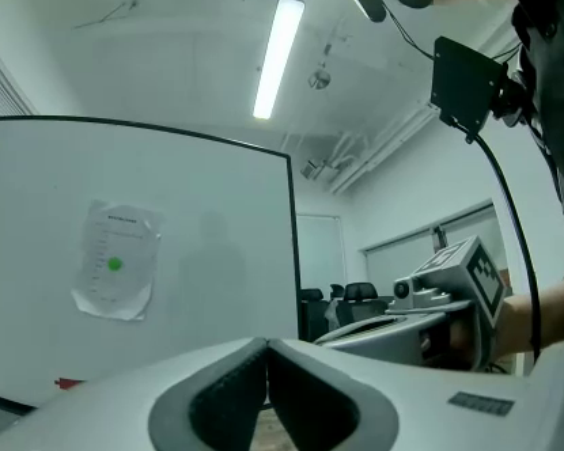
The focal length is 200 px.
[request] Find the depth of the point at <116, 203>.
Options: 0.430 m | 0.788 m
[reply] 0.430 m
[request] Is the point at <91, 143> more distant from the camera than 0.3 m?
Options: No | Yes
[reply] Yes
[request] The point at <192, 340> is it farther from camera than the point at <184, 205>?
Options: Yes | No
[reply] No
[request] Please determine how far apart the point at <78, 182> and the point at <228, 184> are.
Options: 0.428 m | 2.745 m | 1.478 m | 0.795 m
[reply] 0.428 m
